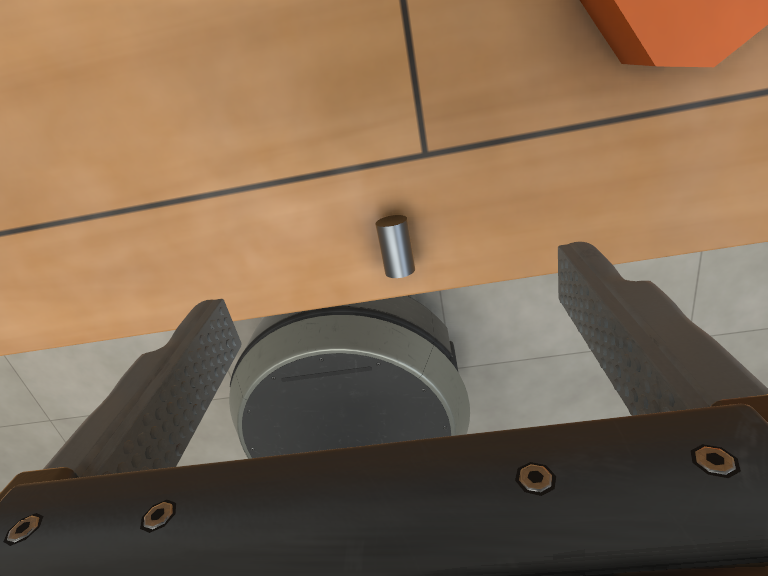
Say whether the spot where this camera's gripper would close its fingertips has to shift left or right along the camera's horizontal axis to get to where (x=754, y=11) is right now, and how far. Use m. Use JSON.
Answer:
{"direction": "right", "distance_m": 0.130}

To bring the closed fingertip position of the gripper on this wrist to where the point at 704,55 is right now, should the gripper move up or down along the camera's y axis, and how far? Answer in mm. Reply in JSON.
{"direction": "up", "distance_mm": 89}

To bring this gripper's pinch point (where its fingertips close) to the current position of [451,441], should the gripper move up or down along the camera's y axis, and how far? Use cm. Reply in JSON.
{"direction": "down", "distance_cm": 1.8}

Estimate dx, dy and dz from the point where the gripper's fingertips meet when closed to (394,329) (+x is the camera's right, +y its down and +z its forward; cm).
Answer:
(2.0, 8.1, 76.4)

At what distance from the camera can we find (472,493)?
0.056 m

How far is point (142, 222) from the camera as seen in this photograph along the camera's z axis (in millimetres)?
238

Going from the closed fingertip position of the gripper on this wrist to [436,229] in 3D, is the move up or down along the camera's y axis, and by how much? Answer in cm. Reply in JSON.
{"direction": "up", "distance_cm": 3.4}

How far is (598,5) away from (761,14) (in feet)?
0.179

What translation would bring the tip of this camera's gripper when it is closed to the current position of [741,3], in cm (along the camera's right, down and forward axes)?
(12.4, -10.4, 0.6)

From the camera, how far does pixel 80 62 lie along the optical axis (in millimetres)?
203

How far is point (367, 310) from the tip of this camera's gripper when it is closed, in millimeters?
778

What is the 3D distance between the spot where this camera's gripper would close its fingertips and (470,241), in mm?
98

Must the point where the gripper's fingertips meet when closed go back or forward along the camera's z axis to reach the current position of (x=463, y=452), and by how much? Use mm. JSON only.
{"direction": "back", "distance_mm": 91}

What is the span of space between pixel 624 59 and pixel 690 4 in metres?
0.031

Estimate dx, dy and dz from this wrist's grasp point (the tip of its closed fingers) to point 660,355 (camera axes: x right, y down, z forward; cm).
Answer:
(5.3, 1.0, -6.3)

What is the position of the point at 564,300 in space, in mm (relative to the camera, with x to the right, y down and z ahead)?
(56, 4, 140)

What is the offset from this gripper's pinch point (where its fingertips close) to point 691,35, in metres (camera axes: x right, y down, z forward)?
(0.110, -0.095, 0.011)

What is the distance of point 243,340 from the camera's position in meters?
1.187

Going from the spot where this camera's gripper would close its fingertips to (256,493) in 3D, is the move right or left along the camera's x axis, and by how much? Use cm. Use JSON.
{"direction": "left", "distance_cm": 1.9}

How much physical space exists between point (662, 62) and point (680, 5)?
0.018m
